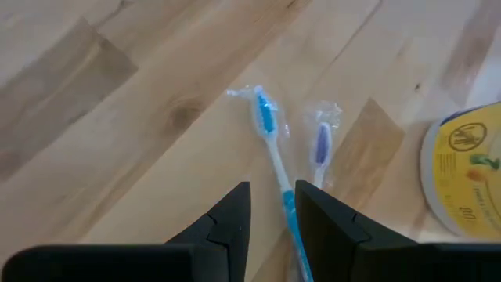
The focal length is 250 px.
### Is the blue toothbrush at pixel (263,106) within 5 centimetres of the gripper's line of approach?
Yes.

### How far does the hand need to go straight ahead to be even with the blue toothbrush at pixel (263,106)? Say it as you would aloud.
Seven centimetres.

